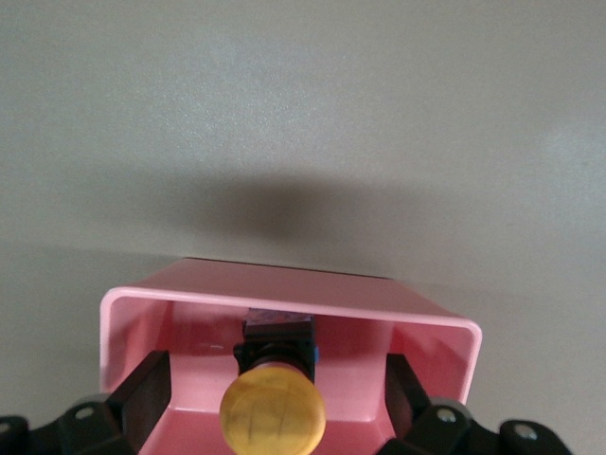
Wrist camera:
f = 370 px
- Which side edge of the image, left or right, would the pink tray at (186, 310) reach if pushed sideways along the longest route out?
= right
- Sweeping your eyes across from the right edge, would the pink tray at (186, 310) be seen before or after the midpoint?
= after
